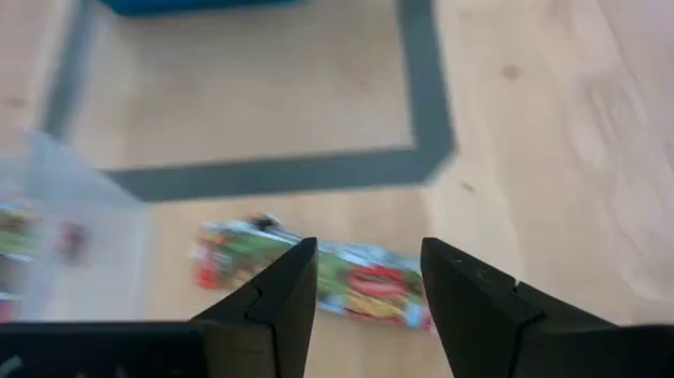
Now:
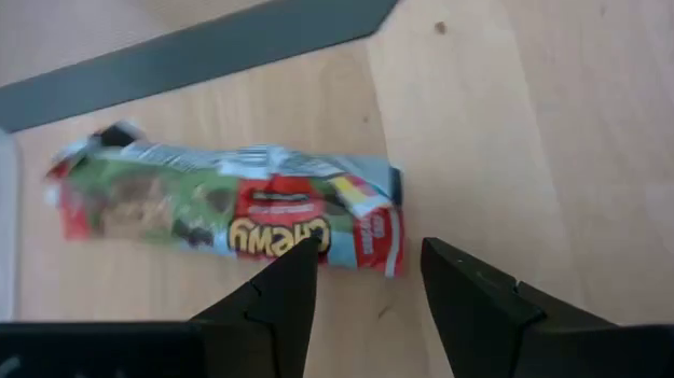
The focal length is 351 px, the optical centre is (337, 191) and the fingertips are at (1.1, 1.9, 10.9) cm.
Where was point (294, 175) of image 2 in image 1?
[388, 265]
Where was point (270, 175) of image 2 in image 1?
[370, 263]
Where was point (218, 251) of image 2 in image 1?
[332, 309]
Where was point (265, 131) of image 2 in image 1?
[359, 234]
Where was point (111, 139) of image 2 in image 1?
[257, 224]
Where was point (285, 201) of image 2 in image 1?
[379, 281]
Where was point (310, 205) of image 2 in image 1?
[395, 285]
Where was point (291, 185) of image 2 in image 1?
[385, 272]
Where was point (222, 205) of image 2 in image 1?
[340, 279]
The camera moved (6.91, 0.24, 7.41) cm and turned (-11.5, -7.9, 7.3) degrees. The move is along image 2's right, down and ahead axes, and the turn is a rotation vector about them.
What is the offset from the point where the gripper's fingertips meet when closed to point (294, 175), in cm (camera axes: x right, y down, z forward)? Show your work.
Same point in image 1: (388, 265)
Lens distortion: small
Without the rotation = (388, 265) rotated by (11.5, 7.9, -7.3) degrees = (442, 185)
Shift in x = 442 - 294 = 148 px
Pixels from centre = 442 - 337 = 105 px
Depth = (focal length * move right - pixels from centre * move ahead) / shift = (351 * 6.91 - 105 * 7.41) / 148 = (2425.41 - 778.05) / 148 = 1647.36 / 148 = 11.1 cm
Right of the camera = (x - centre x) * depth / focal length = (294 - 337) * 11.1 / 351 = -1.4 cm
Down from the camera = (y - centre y) * depth / focal length = (175 - 191) * 11.1 / 351 = -0.5 cm
From the fingertips = (right, down, depth) - fingertips = (-1.4, -0.5, 11.1) - (1.1, 1.9, 10.9) = (-2.5, -2.4, 0.2) cm
Would the fingertips close on that exact spot? no
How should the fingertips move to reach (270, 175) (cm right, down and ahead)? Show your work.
Same point in image 1: (370, 263)
Lens distortion: small
Without the rotation = (370, 263) rotated by (11.5, 7.9, -7.3) degrees = (423, 185)
Shift in x = 423 - 270 = 153 px
Pixels from centre = 423 - 337 = 86 px
Depth = (focal length * move right - pixels from centre * move ahead) / shift = (351 * 6.91 - 86 * 7.41) / 153 = (2425.41 - 637.26) / 153 = 1788.15 / 153 = 11.7 cm
Right of the camera = (x - centre x) * depth / focal length = (270 - 337) * 11.7 / 351 = -2.2 cm
Down from the camera = (y - centre y) * depth / focal length = (175 - 191) * 11.7 / 351 = -0.5 cm
From the fingertips = (right, down, depth) - fingertips = (-2.2, -0.5, 11.7) - (1.1, 1.9, 10.9) = (-3.3, -2.4, 0.8) cm
Would the fingertips close on that exact spot? no
